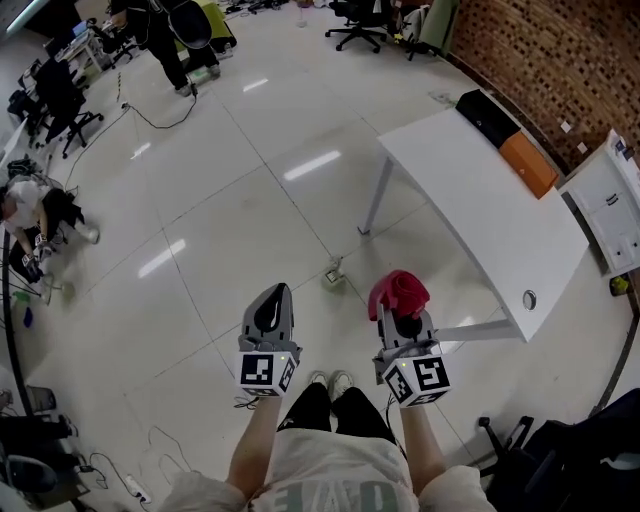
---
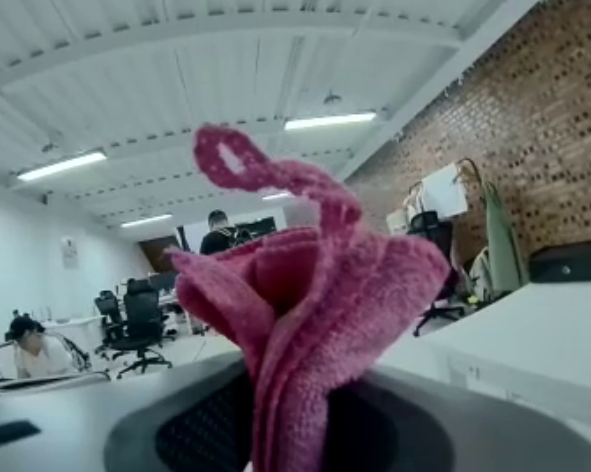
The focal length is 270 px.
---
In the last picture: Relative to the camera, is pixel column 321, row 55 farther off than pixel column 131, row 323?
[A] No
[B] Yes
A
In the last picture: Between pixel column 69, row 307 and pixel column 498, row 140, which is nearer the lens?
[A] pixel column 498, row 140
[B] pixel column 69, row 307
A
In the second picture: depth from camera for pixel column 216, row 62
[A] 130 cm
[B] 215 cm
B
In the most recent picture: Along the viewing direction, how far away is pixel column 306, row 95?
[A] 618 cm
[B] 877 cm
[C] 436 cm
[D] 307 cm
D
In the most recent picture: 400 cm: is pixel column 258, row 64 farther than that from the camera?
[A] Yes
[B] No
B
